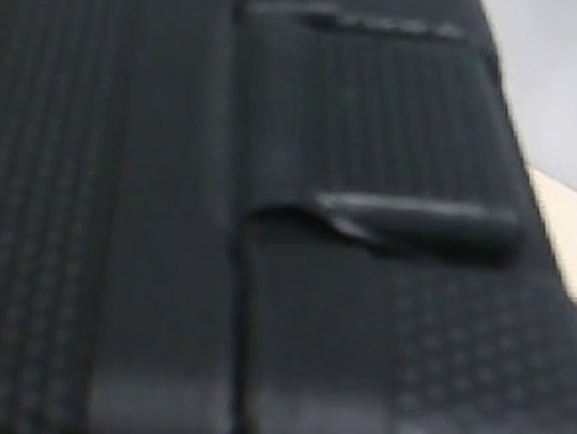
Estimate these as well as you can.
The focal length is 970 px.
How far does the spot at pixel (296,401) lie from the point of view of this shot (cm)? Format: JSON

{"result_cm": 5.6}

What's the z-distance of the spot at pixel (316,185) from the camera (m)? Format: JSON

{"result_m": 0.065}

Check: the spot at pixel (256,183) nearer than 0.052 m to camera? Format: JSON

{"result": false}

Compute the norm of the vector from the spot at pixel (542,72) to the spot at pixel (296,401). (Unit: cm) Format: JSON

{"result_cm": 48.0}

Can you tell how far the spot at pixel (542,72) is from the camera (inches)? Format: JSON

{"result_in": 20.1}

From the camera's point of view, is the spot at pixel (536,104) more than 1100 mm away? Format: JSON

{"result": false}

